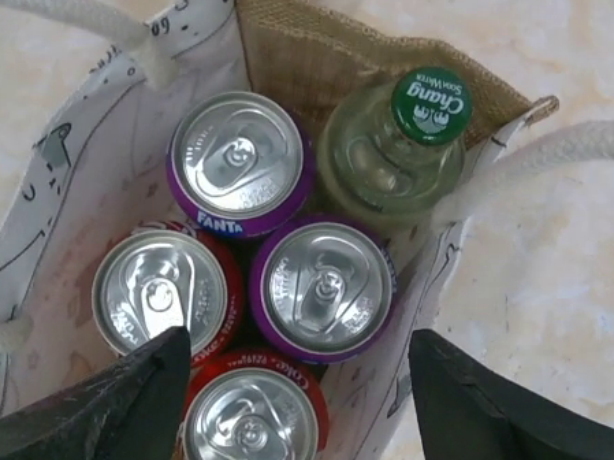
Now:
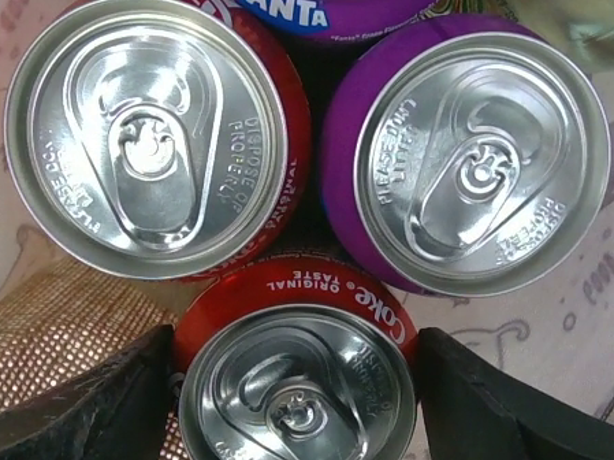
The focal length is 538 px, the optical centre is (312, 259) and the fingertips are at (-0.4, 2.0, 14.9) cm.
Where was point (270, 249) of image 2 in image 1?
[229, 350]
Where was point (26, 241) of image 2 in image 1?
[75, 362]
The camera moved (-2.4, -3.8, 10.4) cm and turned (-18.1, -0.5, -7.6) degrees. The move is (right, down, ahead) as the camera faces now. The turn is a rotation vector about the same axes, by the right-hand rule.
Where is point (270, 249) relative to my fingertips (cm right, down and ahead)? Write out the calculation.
Same point in image 1: (229, 350)
Lens distortion: small
Corrected for the turn = (229, 350) rotated by (18.1, 0.5, 7.6) degrees = (234, 168)
Disparity in y = 168 - 249 = -81 px
Pixels from centre = 168 - 259 = -91 px
Depth = (focal length × move down - pixels from centre × move ahead) / disparity = (538 × (-3.8) - (-91) × 10.4) / (-81) = (-2044.4 - (-946.4)) / (-81) = -1098 / (-81) = 13.6 cm
Right of the camera = (x - centre x) × depth / focal length = (270 - 312) × 13.6 / 538 = -1.1 cm
Down from the camera = (y - centre y) × depth / focal length = (249 - 259) × 13.6 / 538 = -0.3 cm
Offset = (right, down, depth) - fingertips = (-1.1, -0.3, 13.6) - (-0.4, 2.0, 14.9) = (-0.7, -2.3, -1.3) cm
If I closed now, would that point be between the fingertips? no
